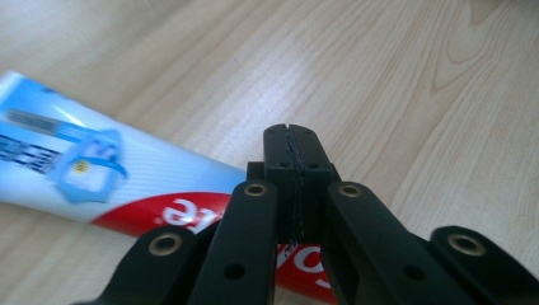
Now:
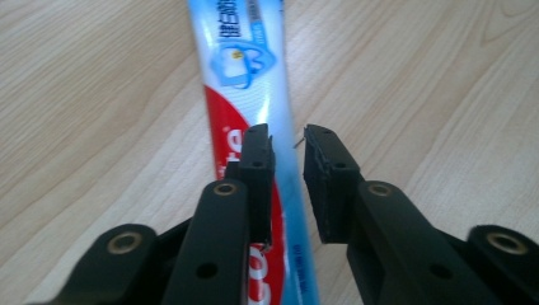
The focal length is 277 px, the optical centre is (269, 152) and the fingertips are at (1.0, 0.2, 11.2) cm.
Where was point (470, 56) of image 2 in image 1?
[422, 106]
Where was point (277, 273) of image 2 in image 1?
out of view
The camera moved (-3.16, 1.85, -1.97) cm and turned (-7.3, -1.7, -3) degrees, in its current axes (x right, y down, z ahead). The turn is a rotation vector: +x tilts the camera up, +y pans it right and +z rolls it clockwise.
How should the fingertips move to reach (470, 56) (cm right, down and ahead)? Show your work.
Same point in image 1: (422, 106)
Lens distortion: small
Without the rotation = (422, 106) rotated by (7.3, 1.7, 3) degrees = (441, 76)
Parallax in x = 441 − 470 = -29 px
Pixels from centre = 441 − 269 = 172 px
Depth = (focal length × move right − pixels from centre × move ahead) / parallax = (277 × (-3.16) − 172 × (-1.97)) / (-29) = (-875.32 − (-338.84)) / (-29) = -536.48 / (-29) = 18.5 cm
Right of the camera ≈ 13.6 cm
Down from the camera ≈ -6.5 cm
From the fingertips = (right, down, depth) − fingertips = (13.6, -6.5, 18.5) − (1.0, 0.2, 11.2) = (12.6, -6.7, 7.3) cm
Between the fingers? no
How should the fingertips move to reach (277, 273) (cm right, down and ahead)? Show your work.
Same point in image 1: out of view, so can't triangulate
Estimated depth ≈ 11.9 cm
Right of the camera = (x − centre x) × depth / focal length = (277 − 269) × 11.9 / 277 = 0.3 cm
Down from the camera = (y − centre y) × depth / focal length = (273 − 152) × 11.9 / 277 = 5.2 cm
From the fingertips = (right, down, depth) − fingertips = (0.3, 5.2, 11.9) − (1.0, 0.2, 11.2) = (-0.7, 5.0, 0.7) cm
Between the fingers? no
